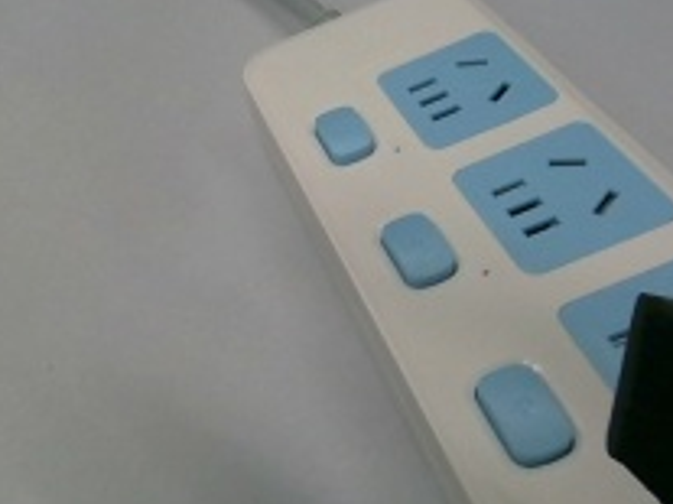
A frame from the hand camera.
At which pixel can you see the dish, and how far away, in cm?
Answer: I can't see the dish here.
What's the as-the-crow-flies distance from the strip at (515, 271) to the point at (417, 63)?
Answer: approximately 7.2 cm
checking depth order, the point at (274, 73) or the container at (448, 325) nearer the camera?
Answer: I can't tell, because I don't see any container.
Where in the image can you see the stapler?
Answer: I can't answer that: there isn't a stapler in the photo.
